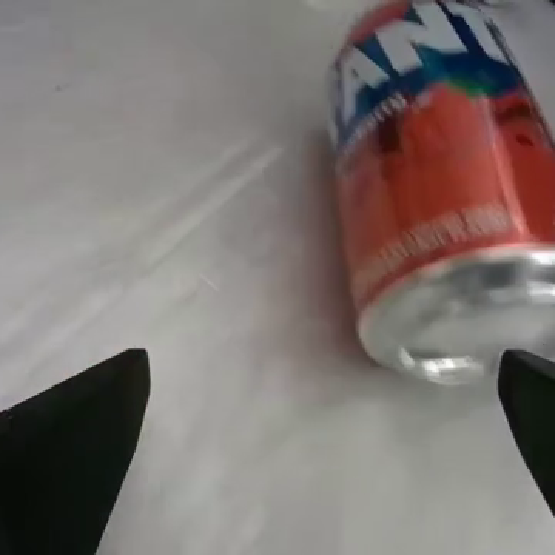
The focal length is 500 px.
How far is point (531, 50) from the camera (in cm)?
35.5
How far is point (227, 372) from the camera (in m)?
0.14
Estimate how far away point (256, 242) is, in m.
0.17
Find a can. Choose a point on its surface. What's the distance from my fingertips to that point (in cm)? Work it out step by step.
Where the fingertips would meet: at (321, 369), depth ≈ 11.0 cm
Can: at (484, 275), depth ≈ 11.7 cm
Ahead = object depth - fingertip depth = 11.7 - 11.0 = 0.7 cm
Right of the fingertips ≈ 3.9 cm
Down from the fingertips ≈ -2.1 cm
Distance = √(ahead² + right² + down²) = √(0.7² + 3.9² + (-2.1)²) = 4.5 cm
